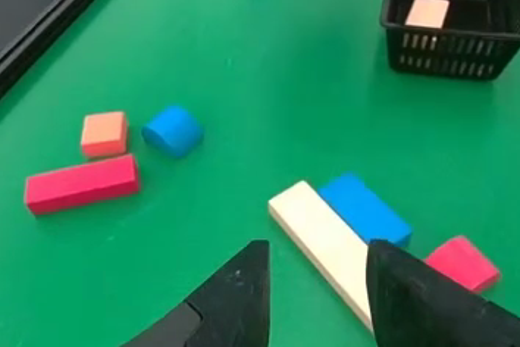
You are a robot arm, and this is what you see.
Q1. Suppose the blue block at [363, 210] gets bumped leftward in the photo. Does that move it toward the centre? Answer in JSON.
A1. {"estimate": "yes"}

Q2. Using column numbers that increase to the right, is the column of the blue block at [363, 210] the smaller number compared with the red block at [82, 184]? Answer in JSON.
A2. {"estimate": "no"}

